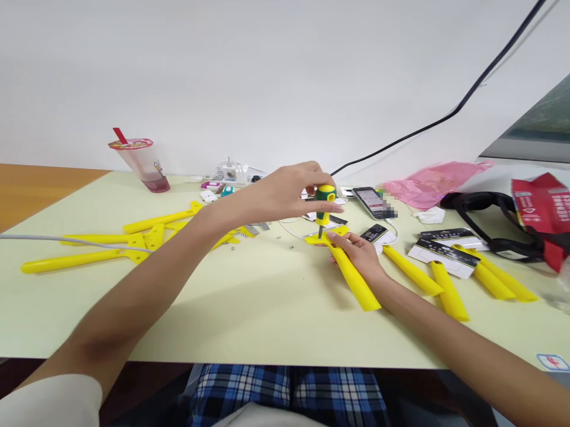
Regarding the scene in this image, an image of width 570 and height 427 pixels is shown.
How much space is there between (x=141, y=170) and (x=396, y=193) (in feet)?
2.529

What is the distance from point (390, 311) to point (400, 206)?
41.9 cm

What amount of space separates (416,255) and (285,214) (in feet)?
1.262

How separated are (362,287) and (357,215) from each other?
299mm

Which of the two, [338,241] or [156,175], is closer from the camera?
[338,241]

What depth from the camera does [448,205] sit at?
568mm

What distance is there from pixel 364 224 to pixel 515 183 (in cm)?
50.8

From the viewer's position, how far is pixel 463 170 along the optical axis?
0.538 m

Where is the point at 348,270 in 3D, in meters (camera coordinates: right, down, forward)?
(0.109, 0.129, 0.320)

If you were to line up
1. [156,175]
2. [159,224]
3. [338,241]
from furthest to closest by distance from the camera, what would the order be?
[156,175] → [159,224] → [338,241]

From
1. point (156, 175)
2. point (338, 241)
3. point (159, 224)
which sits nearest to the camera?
point (338, 241)

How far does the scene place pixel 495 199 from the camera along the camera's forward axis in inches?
19.84

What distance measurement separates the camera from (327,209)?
25.0 centimetres

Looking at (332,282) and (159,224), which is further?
(159,224)

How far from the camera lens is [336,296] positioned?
342 mm

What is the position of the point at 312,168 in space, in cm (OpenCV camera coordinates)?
(3.7, -8.0, 25.3)

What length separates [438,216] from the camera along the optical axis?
535mm

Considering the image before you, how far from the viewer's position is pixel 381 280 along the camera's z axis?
1.007 ft

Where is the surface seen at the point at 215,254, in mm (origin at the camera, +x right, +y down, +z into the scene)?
(-147, 116, 398)

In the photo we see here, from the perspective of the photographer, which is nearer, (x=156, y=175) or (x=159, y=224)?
(x=159, y=224)

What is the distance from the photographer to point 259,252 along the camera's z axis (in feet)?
1.335

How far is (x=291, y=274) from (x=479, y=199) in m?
0.575

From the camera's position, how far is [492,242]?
452mm
